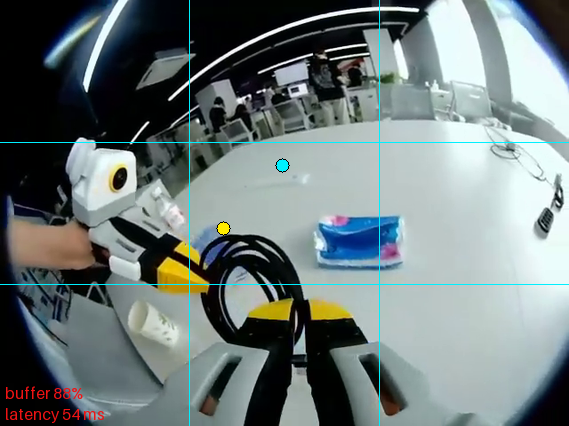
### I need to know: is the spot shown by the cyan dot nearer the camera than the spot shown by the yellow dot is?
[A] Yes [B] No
B

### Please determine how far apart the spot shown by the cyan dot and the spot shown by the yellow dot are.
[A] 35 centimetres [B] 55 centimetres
A

